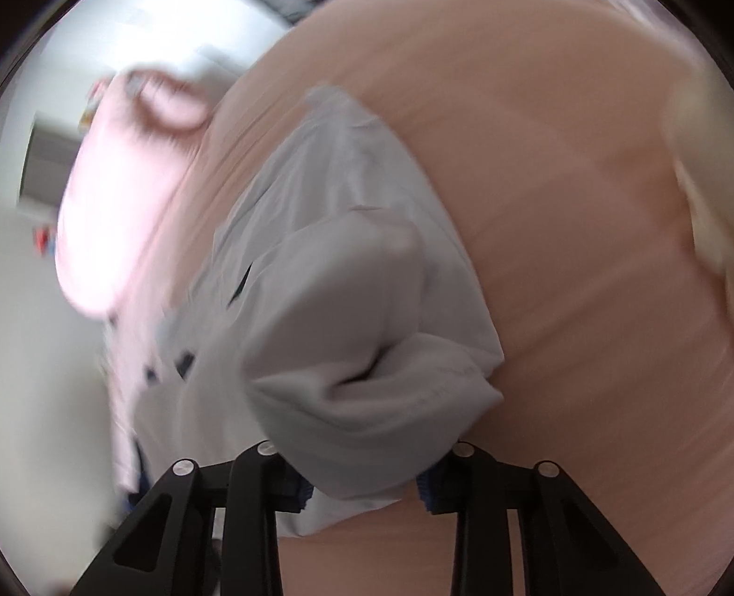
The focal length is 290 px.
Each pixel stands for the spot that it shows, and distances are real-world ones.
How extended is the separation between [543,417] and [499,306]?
4.5cm

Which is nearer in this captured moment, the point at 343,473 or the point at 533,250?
the point at 343,473

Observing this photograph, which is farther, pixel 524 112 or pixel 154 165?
pixel 154 165

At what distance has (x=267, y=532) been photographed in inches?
1.71

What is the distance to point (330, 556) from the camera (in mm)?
110

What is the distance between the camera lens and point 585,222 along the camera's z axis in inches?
3.41

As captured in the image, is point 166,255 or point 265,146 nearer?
point 265,146

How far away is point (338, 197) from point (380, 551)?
199 millimetres

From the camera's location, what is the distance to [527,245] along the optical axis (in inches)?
3.94

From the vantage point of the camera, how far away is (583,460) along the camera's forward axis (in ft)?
0.215

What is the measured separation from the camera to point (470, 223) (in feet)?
0.385

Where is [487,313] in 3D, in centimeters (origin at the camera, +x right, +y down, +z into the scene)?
(4.5, 0.5, 10.1)

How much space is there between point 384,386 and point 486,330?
0.054 metres

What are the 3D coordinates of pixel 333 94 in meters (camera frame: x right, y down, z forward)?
(-0.032, -0.200, 0.229)

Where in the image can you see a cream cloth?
(706,218)

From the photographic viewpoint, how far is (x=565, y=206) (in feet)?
0.305

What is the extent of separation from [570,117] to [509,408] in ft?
0.463

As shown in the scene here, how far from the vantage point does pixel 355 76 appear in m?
0.222
